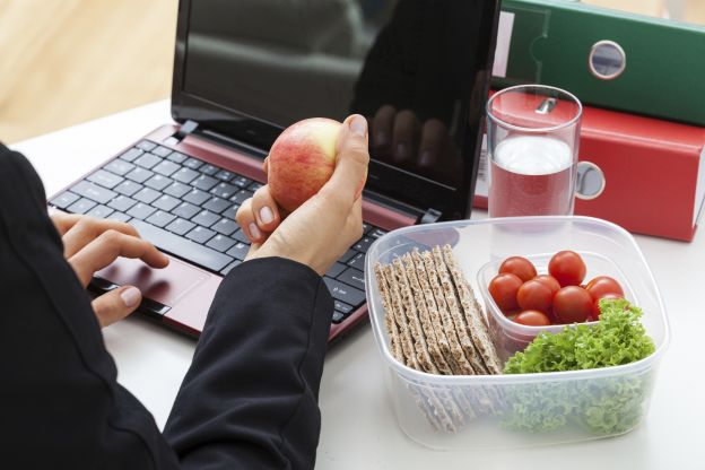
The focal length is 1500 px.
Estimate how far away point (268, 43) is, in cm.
127.8
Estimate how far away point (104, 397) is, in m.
0.82
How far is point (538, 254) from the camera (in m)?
1.15
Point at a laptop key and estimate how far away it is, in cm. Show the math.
Location: (183, 246)
Edge pixels: (132, 224), (227, 264)
Size in the image = sqrt((227 - 132)^2 + (264 - 224)^2) = 103 px
True size ≈ 8.3 cm
Depth = focal length * true size / size in the image = 1500 * 8.3 / 103 = 120.9 cm
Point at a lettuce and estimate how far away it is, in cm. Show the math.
Location: (583, 393)
Edge pixels: (504, 425), (646, 334)
Size in the image = sqrt((646 - 504)^2 + (425 - 334)^2) = 169 px
True size ≈ 11.4 cm
Depth = focal length * true size / size in the image = 1500 * 11.4 / 169 = 101.2 cm
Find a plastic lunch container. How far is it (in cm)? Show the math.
Location: (521, 393)
Edge pixels: (385, 373), (663, 310)
Size in the image = sqrt((663 - 385)^2 + (373 - 310)^2) = 285 px
True size ≈ 19.6 cm
Depth = focal length * true size / size in the image = 1500 * 19.6 / 285 = 103.2 cm
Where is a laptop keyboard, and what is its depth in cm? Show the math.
Location: (197, 215)
Edge pixels: (90, 174), (364, 278)
Size in the image = sqrt((364 - 90)^2 + (278 - 174)^2) = 293 px
True size ≈ 24.6 cm
Depth = focal length * true size / size in the image = 1500 * 24.6 / 293 = 125.9 cm
